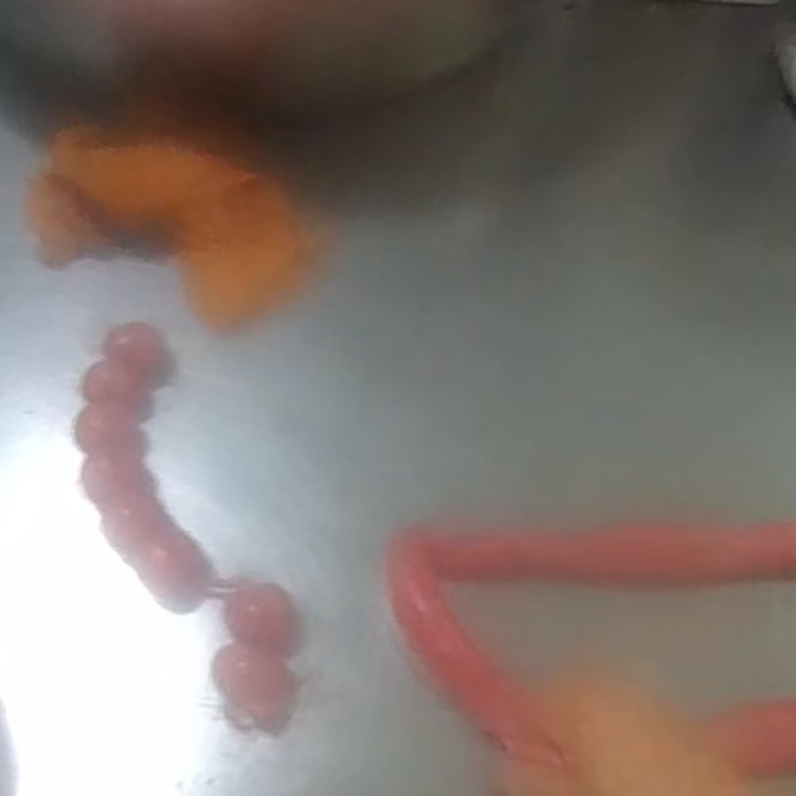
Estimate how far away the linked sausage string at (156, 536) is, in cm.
50.6
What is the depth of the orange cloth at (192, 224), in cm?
60.0
